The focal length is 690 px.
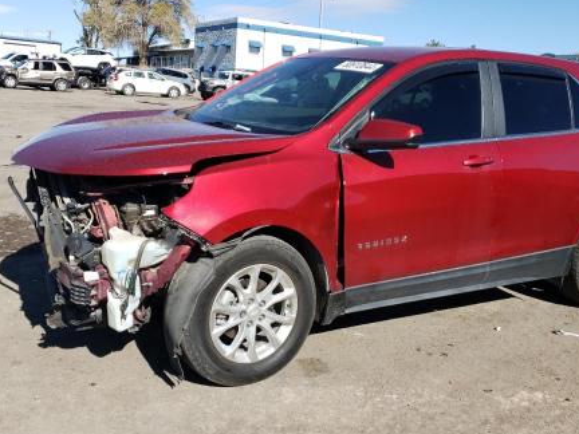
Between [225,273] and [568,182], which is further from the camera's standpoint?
[568,182]

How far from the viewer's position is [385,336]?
458 cm

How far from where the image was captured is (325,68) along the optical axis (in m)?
4.63

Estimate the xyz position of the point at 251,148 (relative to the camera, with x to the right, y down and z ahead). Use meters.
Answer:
(-0.20, -0.36, 3.68)

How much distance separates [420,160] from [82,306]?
2079 mm

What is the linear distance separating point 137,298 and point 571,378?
2616 mm

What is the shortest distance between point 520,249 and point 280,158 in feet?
6.56

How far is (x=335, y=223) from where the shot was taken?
388 centimetres

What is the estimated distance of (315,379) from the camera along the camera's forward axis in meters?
3.93

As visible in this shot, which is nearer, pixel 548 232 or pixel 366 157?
pixel 366 157

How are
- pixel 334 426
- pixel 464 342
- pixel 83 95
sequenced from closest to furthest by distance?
1. pixel 334 426
2. pixel 464 342
3. pixel 83 95

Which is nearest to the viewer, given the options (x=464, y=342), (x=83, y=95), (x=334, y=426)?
(x=334, y=426)

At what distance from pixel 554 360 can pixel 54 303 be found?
305 centimetres

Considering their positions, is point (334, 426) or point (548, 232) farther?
point (548, 232)

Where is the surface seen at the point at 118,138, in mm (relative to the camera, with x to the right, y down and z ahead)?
(-940, -431, 3869)

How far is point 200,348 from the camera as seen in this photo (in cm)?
359

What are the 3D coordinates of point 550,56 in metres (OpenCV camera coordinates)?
(1.99, -1.22, 5.24)

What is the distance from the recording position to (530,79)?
4.82 m

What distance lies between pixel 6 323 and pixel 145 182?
1792mm

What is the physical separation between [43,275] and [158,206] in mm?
2381

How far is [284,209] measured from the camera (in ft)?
12.1

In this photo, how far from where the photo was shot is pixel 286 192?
3.70m

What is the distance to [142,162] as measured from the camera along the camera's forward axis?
3.43m
